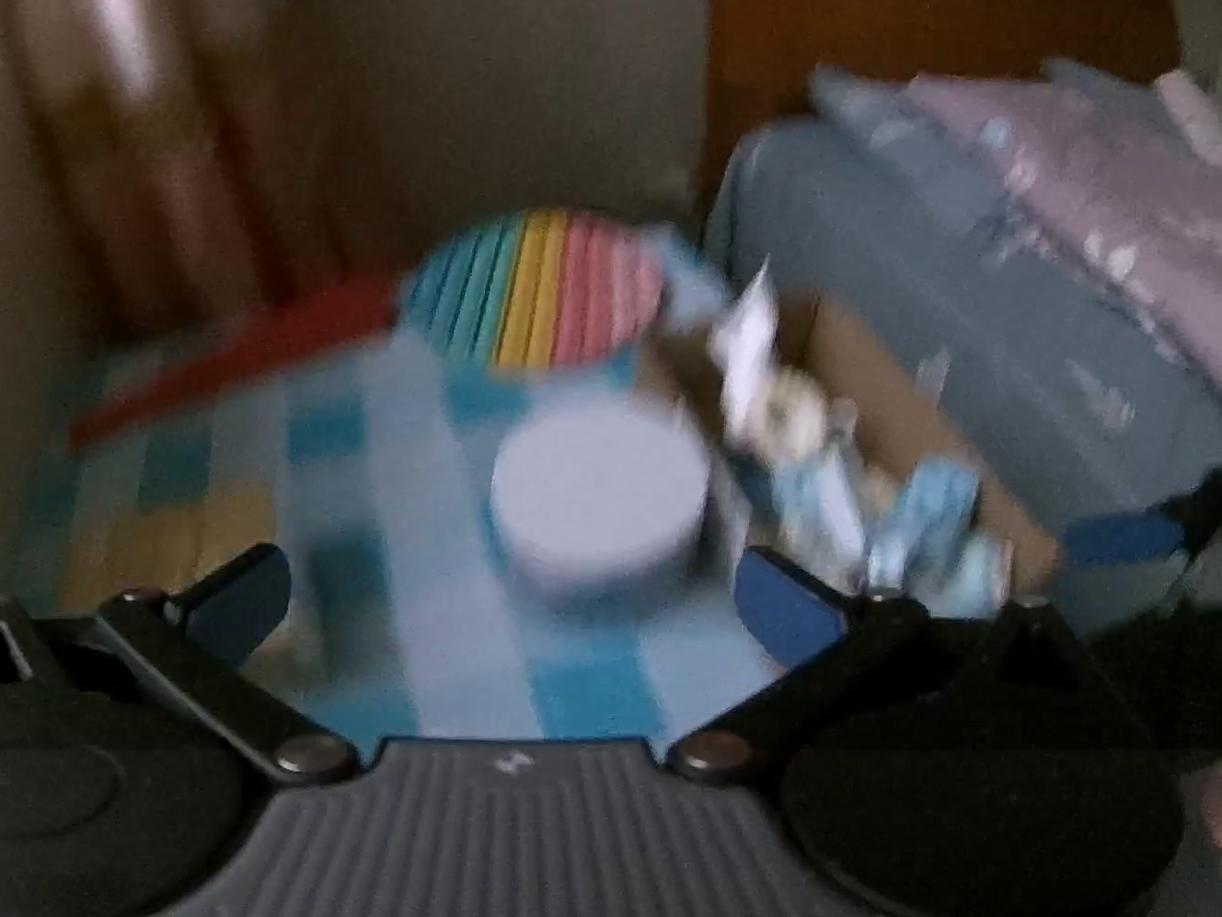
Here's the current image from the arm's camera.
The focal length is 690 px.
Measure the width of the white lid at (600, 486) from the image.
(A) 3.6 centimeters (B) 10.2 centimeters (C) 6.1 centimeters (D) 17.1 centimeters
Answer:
(B)
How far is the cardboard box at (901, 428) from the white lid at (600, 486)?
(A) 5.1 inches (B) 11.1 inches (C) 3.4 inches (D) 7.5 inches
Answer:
(D)
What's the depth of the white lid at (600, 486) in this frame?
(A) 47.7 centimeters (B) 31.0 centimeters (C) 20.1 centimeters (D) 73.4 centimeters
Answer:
(B)
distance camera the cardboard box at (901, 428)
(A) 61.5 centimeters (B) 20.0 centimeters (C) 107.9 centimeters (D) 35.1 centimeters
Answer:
(D)
